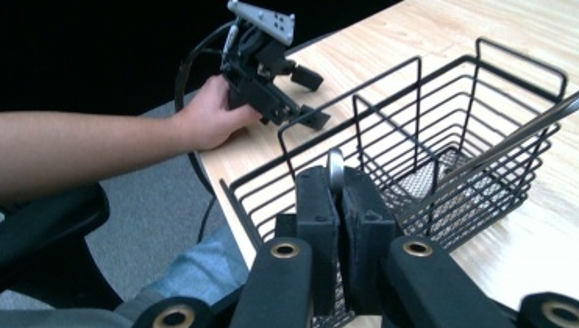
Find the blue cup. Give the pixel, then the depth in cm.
The camera can't see the blue cup from here.

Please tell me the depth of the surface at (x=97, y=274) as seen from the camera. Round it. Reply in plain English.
That's 46 cm.

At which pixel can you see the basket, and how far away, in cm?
(x=440, y=139), 34 cm

